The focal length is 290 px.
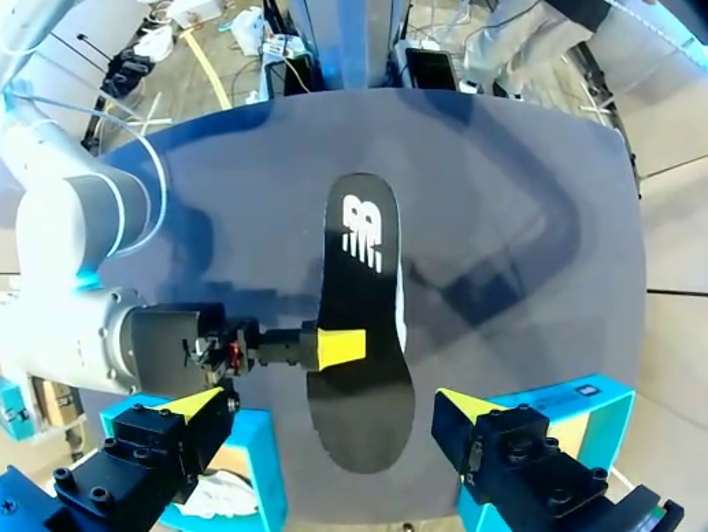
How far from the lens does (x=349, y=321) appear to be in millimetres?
213

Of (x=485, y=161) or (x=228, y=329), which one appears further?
(x=485, y=161)

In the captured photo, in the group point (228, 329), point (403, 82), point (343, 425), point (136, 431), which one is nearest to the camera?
point (136, 431)

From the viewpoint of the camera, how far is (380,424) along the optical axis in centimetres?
21.4

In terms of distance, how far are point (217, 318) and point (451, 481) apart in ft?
2.01

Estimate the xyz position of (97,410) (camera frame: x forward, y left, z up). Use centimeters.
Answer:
(50.9, 73.6, -40.9)

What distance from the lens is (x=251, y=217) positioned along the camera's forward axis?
0.52 meters

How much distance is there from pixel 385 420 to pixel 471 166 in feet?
1.60

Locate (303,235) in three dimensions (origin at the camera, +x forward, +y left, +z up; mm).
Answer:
(517, 91, 56)

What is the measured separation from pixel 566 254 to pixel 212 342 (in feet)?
2.13

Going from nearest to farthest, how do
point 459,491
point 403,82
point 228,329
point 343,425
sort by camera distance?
point 228,329 → point 343,425 → point 459,491 → point 403,82

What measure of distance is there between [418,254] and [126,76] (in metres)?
2.30

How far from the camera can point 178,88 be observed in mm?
1355

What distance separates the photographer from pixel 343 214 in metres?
0.22

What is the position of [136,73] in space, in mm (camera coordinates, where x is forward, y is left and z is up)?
(1284, 1512, 1440)

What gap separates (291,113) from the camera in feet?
1.73

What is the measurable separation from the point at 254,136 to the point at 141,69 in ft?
6.27

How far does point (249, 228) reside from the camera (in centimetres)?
52.0

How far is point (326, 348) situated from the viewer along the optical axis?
0.19 meters

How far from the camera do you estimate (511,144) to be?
0.52 metres

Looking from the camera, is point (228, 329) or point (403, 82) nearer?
point (228, 329)

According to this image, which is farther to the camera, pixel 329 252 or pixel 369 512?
pixel 369 512

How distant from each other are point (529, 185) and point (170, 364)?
2.133 feet
